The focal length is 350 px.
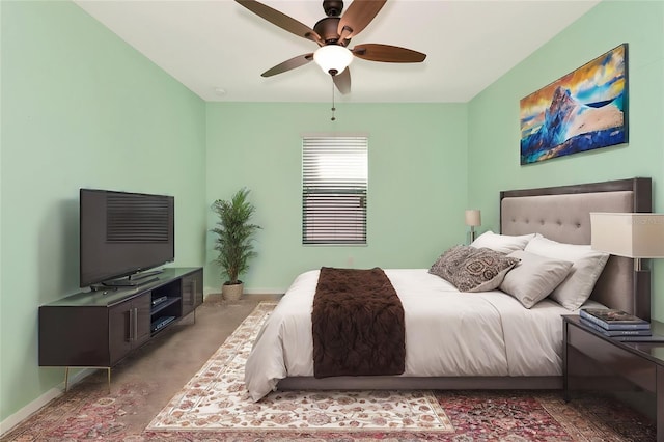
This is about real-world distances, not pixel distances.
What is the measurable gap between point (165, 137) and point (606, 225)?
3956 millimetres

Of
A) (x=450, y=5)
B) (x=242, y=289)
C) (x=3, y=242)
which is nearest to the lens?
(x=3, y=242)

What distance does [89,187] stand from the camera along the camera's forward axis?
2672 millimetres

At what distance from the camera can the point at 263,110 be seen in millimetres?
4910

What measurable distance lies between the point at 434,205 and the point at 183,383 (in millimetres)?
3788

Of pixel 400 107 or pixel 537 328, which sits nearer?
pixel 537 328

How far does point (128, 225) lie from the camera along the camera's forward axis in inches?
111

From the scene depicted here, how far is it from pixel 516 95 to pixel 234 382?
3.73 m

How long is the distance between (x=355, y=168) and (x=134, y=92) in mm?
2809

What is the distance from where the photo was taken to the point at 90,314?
220 cm

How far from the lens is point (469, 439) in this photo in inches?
73.5

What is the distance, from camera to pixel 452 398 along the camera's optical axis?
226 centimetres

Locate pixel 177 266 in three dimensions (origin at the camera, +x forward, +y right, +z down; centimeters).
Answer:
(411, -180, 53)

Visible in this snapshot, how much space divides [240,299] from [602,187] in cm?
406

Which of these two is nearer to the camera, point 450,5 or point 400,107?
point 450,5

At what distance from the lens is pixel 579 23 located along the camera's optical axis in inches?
107

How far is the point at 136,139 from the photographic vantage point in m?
3.30

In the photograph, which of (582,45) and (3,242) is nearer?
(3,242)

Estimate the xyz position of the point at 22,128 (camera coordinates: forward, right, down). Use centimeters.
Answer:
(210, -184, -55)

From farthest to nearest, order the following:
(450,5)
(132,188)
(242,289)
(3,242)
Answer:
(242,289) > (132,188) > (450,5) > (3,242)

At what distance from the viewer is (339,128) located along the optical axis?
195 inches

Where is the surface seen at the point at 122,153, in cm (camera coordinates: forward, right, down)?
(309, -184, -60)

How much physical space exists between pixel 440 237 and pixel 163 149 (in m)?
3.70
